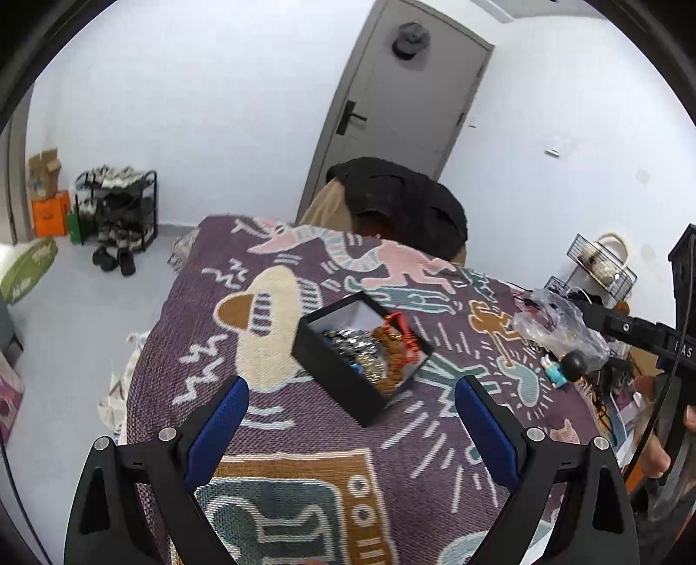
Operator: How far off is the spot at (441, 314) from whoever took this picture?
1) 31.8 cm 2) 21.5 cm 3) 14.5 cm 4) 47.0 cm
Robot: 4)
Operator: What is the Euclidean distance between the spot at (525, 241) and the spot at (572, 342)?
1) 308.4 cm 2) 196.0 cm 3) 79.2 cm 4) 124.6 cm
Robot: 3)
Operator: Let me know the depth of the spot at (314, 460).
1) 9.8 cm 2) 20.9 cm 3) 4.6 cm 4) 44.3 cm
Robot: 2)
